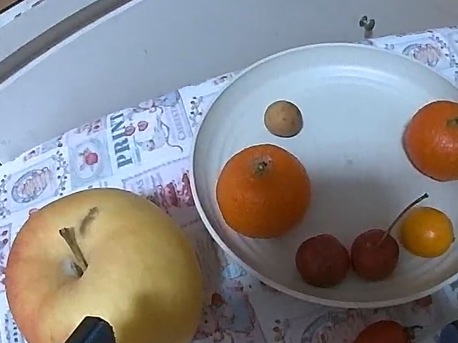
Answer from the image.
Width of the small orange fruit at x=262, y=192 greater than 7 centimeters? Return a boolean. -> False
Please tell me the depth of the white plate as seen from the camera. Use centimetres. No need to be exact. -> 27 centimeters.
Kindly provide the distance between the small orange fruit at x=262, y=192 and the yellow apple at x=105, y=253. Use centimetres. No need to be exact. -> 9 centimeters.
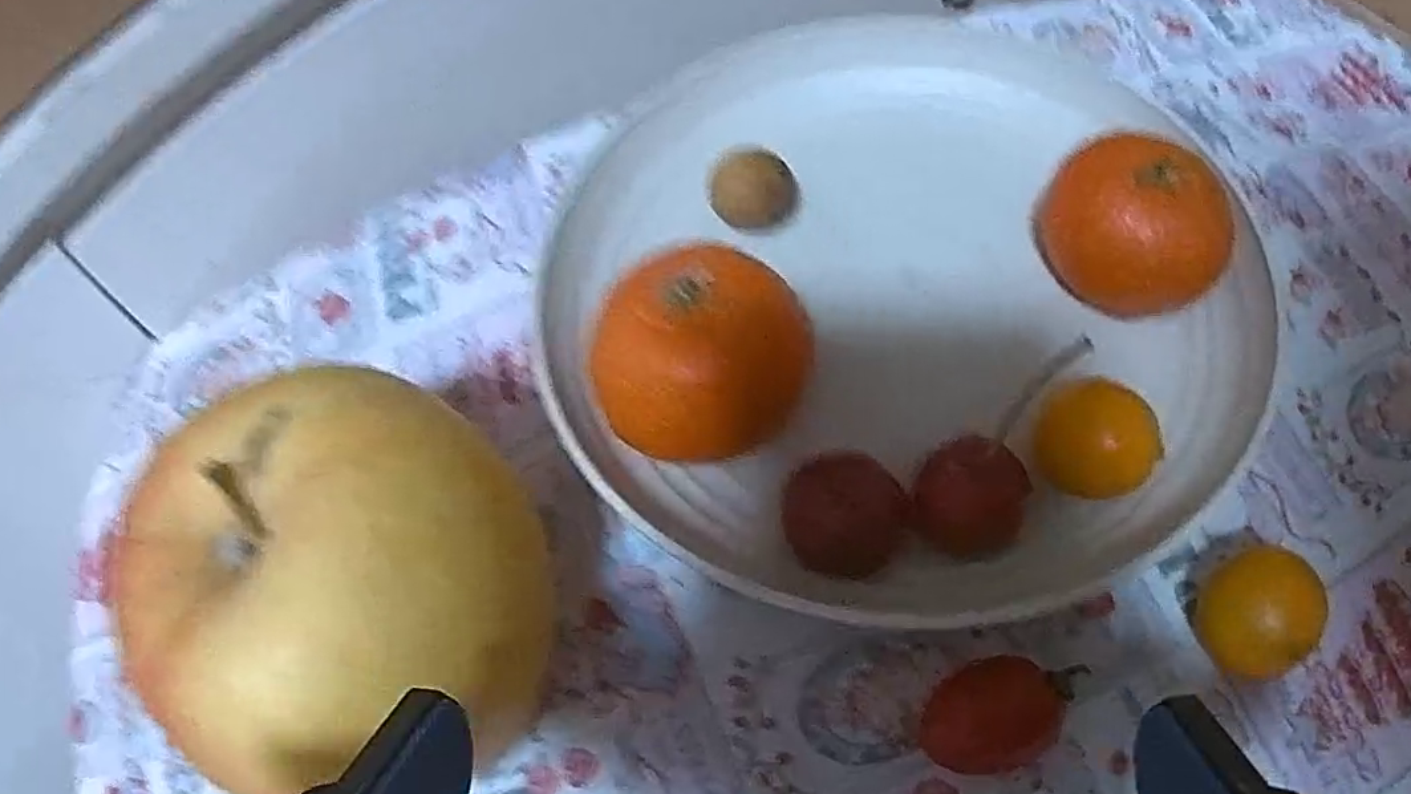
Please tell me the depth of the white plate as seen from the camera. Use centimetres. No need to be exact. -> 24 centimeters.
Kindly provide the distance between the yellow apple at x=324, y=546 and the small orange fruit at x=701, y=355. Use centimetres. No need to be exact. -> 9 centimeters.
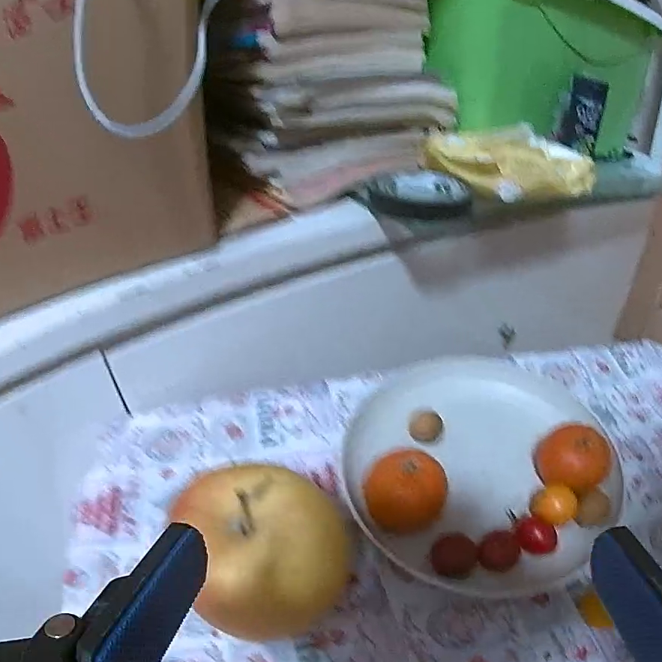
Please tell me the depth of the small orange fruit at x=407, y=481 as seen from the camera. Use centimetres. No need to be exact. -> 26 centimeters.
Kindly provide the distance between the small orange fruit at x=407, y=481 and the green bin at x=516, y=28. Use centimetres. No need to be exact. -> 46 centimeters.
